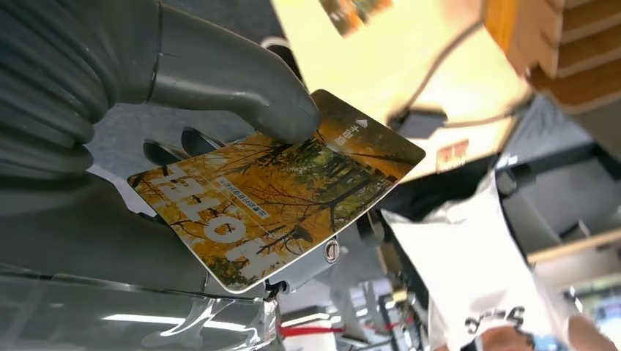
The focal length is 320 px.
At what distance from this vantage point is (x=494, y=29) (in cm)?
30.6

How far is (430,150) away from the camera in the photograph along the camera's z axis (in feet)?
1.747
